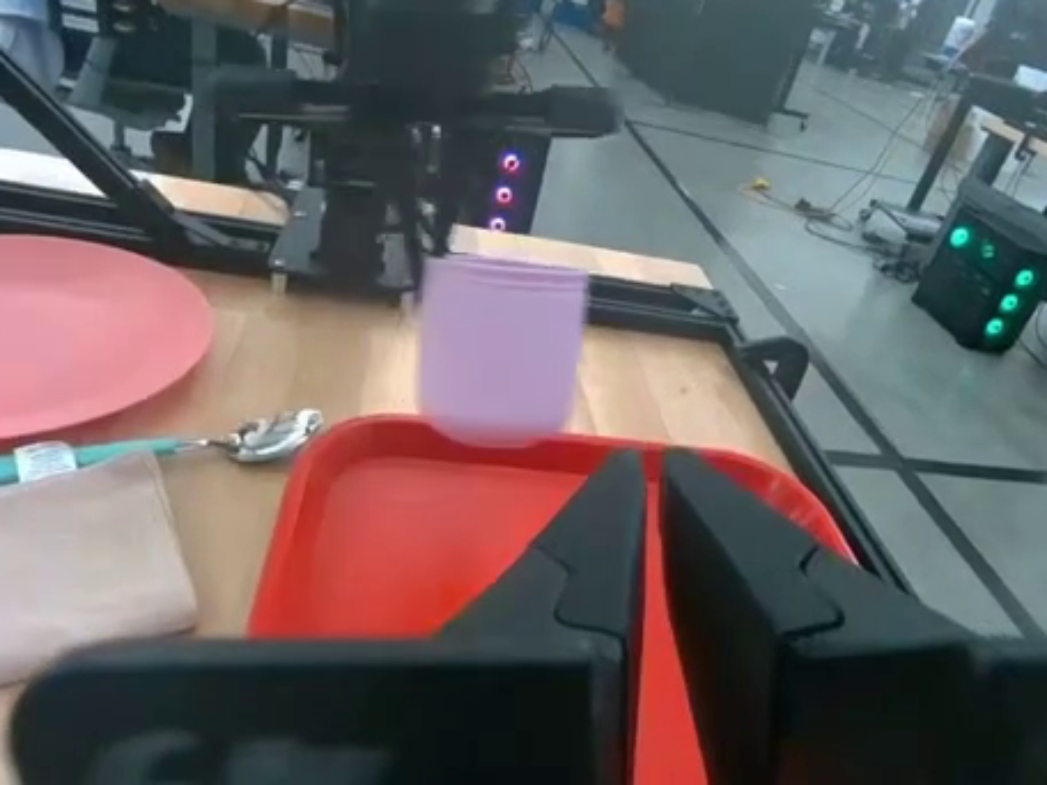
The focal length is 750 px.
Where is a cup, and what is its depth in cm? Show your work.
Position in the image: (501, 352)
Endpoints: (419, 344), (582, 344)
Size in pixels = 582 − 419 = 163 px
Real size ≈ 8.1 cm
Depth = focal length × real size / size in pixels = 750 × 8.1 / 163 = 37.3 cm
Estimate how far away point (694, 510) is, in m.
0.087
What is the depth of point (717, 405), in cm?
64.9
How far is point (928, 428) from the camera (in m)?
2.645
